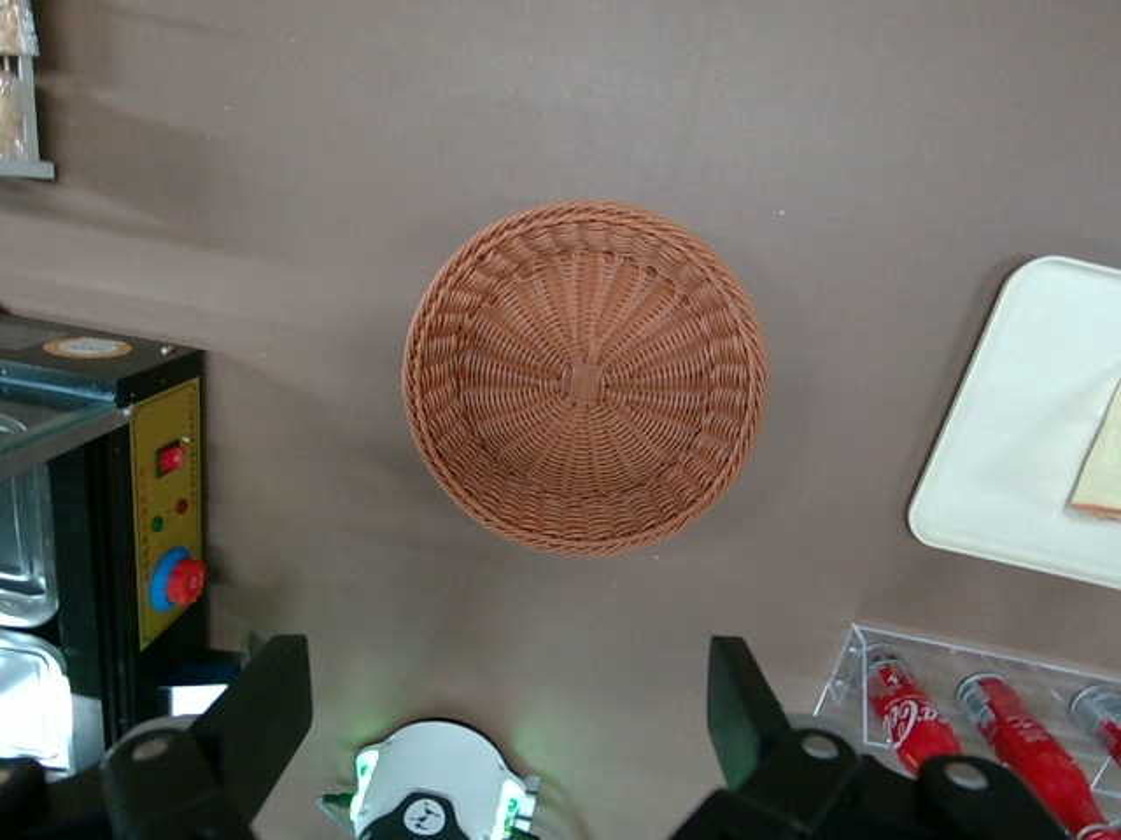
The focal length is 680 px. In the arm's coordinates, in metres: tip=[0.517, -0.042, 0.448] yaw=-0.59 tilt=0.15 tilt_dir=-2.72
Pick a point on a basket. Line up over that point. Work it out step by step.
Basket: at (587, 375)
Where the gripper would land: (587, 343)
Offset right in the image ≈ 0.000 m
Offset up in the image ≈ -0.028 m
Image right, in the arm's axes = (cos(yaw), sin(yaw)) = (cos(-0.59), sin(-0.59)) = (0.831, -0.556)
Image up, in the arm's axes = (-sin(yaw), cos(yaw)) = (0.556, 0.831)
Move = offset right × image right + offset up × image up = 0.000 × (0.831, -0.556) + (-0.028) × (0.556, 0.831) = (-0.016, -0.023) m
New position = tip + move = (0.517, -0.042) + (-0.016, -0.023) = (0.501, -0.065) m
Distance to move = √((-0.016)² + (-0.023)²) = 0.028 m
Lined up before moving (within 0.02 m)? 0.028 ≥ 0.02, so no
